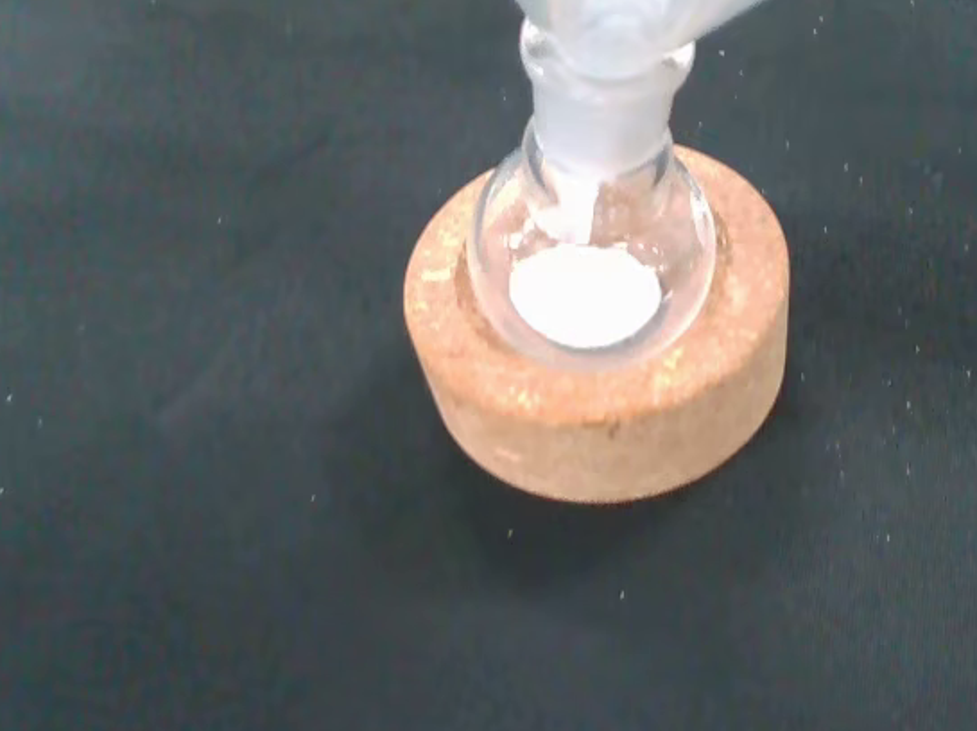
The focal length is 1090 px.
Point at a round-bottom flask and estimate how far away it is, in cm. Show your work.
Position in the image: (592, 255)
Edges: (485, 187), (712, 220)
Apparent size = √((712 - 485)² + (220 - 187)²) = 229 px
Actual size ≈ 4.5 cm
Distance = focal length · actual size / apparent size = 1090 · 4.5 / 229 = 21.4 cm
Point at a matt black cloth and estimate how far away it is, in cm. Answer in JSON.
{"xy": [189, 636], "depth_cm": 21.8}
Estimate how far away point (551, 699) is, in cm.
20.1
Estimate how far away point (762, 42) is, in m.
0.306
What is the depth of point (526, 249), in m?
0.212
